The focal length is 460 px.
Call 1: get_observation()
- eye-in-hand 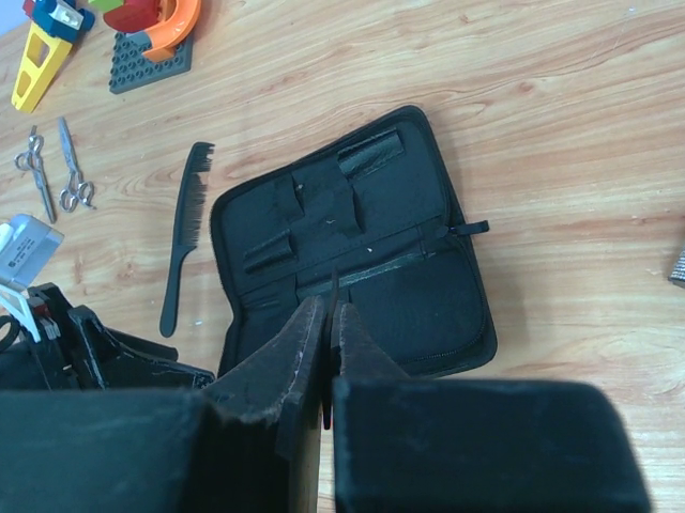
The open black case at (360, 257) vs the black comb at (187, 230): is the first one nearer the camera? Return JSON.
{"result": true}

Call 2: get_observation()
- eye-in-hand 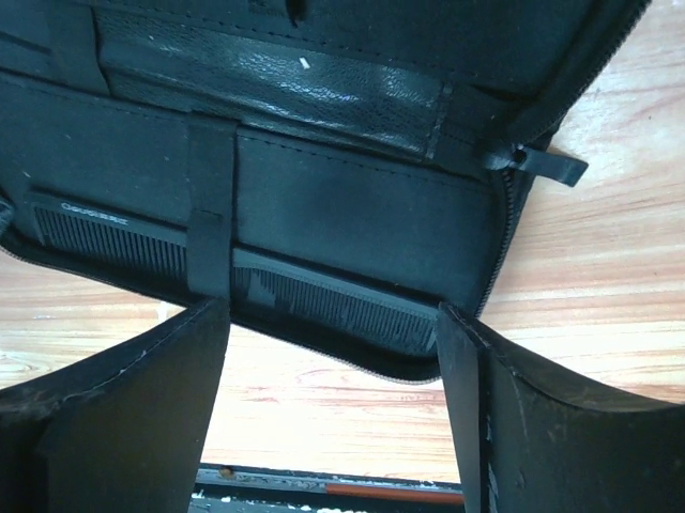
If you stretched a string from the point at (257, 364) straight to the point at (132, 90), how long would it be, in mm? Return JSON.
{"result_mm": 136}

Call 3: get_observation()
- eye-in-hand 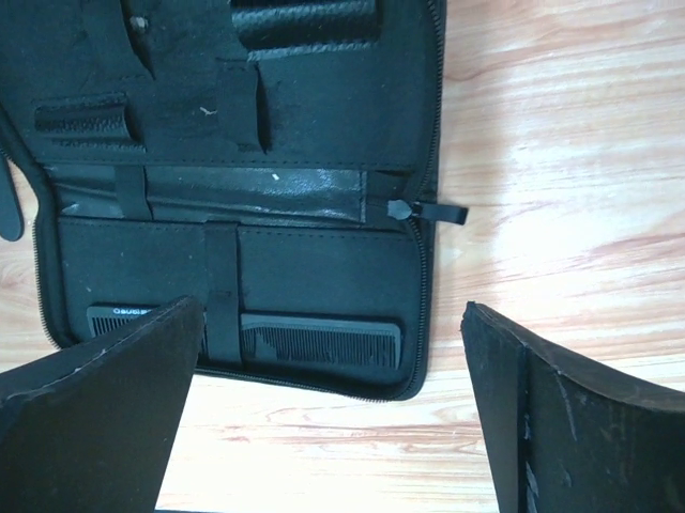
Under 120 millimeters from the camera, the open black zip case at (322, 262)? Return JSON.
{"result": false}

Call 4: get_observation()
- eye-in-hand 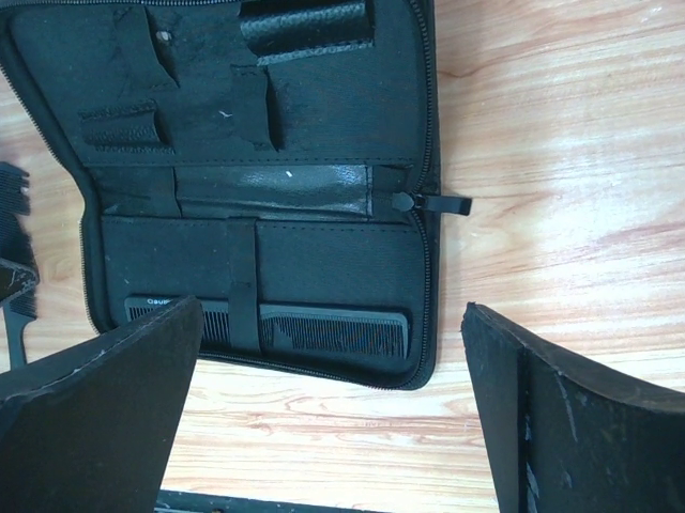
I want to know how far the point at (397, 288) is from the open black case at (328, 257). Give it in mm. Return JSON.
{"result_mm": 40}

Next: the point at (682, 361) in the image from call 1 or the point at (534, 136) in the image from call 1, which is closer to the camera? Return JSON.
{"result": "point at (682, 361) in the image from call 1"}

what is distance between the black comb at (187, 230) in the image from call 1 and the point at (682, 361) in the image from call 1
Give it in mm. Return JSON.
{"result_mm": 426}

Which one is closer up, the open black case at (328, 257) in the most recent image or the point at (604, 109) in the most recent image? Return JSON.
{"result": "point at (604, 109) in the most recent image"}

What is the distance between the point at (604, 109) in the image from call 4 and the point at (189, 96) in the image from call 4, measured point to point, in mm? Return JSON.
{"result_mm": 191}

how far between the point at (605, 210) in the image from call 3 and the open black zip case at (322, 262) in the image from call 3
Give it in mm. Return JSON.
{"result_mm": 134}

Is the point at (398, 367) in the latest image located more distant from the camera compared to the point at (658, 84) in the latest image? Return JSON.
{"result": true}

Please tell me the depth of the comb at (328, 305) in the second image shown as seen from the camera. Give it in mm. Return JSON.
{"result_mm": 185}

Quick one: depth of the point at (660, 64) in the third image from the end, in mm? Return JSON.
{"result_mm": 125}

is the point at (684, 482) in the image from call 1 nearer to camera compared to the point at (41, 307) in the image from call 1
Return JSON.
{"result": true}

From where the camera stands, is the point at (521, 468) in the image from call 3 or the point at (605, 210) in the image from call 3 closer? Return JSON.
{"result": "point at (521, 468) in the image from call 3"}

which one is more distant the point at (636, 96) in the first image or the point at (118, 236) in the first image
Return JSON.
{"result": "point at (118, 236) in the first image"}

